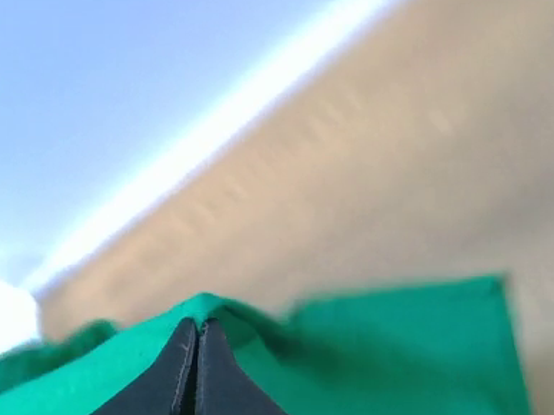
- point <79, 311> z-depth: 748 millimeters.
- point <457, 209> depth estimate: 444 millimeters.
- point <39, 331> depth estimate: 796 millimeters.
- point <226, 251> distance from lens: 590 millimeters.
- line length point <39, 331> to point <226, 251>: 390 millimeters.
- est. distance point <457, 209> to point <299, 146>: 172 millimeters.
